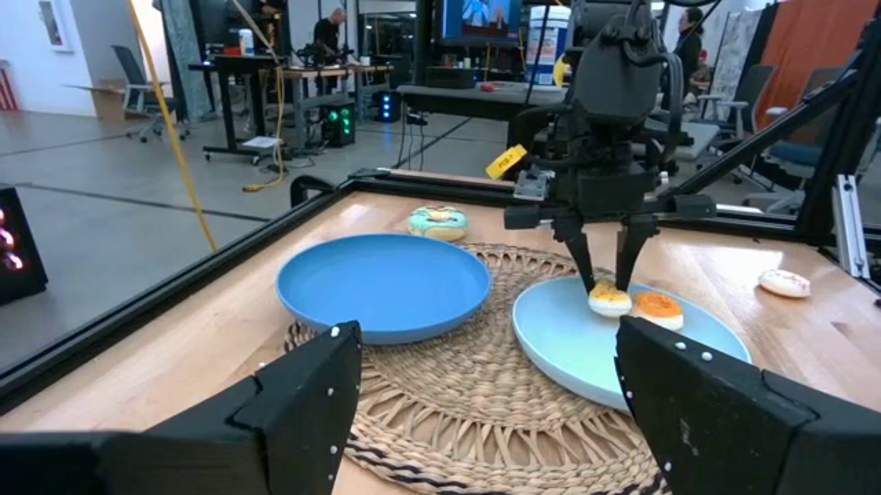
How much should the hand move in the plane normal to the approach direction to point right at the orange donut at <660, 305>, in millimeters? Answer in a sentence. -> The sideways and vertical offset from the gripper's axis to the orange donut at <660, 305> is 183 millimeters right and 126 millimeters down.
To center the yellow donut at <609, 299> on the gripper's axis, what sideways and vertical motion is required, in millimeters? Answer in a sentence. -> To line the gripper up with the yellow donut at <609, 299> in its own frame, it should move 137 millimeters right and 121 millimeters down.
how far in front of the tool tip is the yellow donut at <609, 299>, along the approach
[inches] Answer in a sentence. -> The forward distance from the fingertips along the tool axis to the yellow donut at <609, 299> is 10.5 inches.
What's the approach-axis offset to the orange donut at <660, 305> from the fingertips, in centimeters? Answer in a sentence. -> Depth-wise, along the approach, the orange donut at <660, 305> lies in front of the fingers by 26.3 centimeters.
